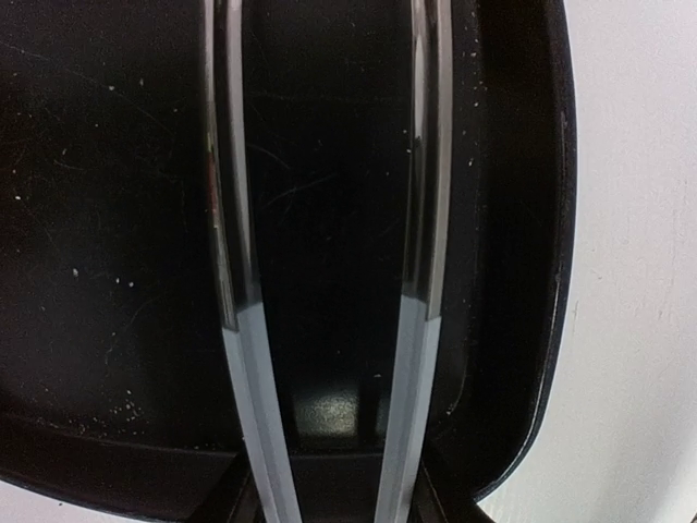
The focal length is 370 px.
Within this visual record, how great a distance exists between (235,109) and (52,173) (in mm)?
64

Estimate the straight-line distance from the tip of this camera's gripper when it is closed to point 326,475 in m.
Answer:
0.02

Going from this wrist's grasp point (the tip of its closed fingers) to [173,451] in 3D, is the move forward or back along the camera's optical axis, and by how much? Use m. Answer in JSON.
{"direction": "forward", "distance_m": 0.017}

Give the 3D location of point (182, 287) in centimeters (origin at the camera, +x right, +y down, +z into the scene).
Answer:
(-4.5, 0.7, 10.0)

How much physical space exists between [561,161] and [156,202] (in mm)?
105

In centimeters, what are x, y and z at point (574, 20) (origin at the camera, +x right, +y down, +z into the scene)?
(7.8, -8.1, 9.0)

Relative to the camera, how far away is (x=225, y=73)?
0.09m

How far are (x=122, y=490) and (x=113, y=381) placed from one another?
0.04 m

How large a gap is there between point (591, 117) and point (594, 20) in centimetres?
3.7

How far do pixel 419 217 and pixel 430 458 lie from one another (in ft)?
0.20

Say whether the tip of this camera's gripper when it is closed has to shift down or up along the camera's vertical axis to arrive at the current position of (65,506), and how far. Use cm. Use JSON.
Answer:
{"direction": "down", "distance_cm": 6.5}

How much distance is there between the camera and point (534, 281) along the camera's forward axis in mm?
87

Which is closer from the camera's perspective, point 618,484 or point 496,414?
point 496,414

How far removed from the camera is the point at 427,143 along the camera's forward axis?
95mm

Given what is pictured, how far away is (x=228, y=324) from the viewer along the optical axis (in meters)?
0.10

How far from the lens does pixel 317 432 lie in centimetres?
11.1

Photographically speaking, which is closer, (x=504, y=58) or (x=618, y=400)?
(x=504, y=58)

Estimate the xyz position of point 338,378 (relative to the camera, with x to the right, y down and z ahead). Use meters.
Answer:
(-0.001, 0.034, 0.107)

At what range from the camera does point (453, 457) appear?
0.347ft

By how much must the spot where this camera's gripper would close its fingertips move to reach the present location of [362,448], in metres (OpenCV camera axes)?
(0.008, 0.009, 0.020)

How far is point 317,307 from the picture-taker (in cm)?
10.3

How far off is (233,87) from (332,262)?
0.179 ft

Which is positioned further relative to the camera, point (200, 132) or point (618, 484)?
point (618, 484)

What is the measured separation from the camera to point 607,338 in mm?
112

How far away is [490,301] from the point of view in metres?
0.10
